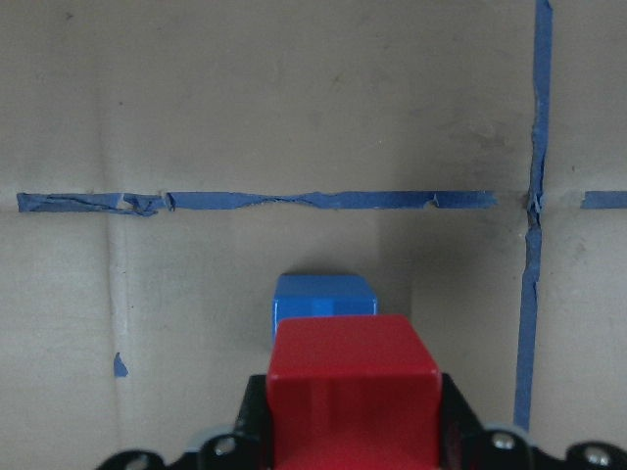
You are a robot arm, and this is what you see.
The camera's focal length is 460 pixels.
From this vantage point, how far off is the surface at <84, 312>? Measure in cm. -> 26.1
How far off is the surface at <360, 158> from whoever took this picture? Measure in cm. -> 25.3
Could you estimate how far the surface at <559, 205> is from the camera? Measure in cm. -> 26.0
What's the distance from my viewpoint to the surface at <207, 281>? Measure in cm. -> 26.1
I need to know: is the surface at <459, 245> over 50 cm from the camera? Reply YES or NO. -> NO
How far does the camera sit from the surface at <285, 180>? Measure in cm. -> 25.4
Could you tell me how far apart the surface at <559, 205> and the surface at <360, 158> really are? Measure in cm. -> 11.8
